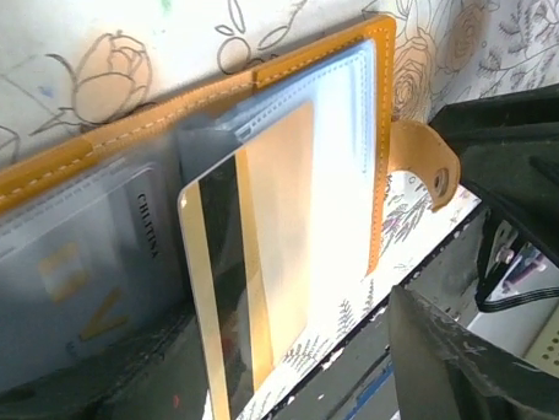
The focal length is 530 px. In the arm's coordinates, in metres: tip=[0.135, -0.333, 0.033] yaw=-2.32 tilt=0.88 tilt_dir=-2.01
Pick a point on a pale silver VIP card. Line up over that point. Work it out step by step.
Pale silver VIP card: at (16, 305)
Going straight down, the gripper lands at: (278, 284)
Offset right in the image ≈ -0.065 m
Offset up in the image ≈ 0.036 m, after correcting for the viewing angle (in raw pixels, the point is below the landing spot)
Image right, in the arm's axes = (cos(yaw), sin(yaw)) = (cos(-2.32), sin(-2.32)) = (-0.681, -0.732)
Image up, in the arm's axes = (-sin(yaw), cos(yaw)) = (0.732, -0.681)
Move = offset right × image right + offset up × image up = -0.065 × (-0.681, -0.732) + 0.036 × (0.732, -0.681) = (0.071, 0.023) m
Target = tip + move = (0.135, -0.333) + (0.071, 0.023) = (0.206, -0.310) m
Distance to move = √(0.071² + 0.023²) = 0.075 m
Lined up already (within 0.02 m)? 0.075 ≥ 0.02, so no
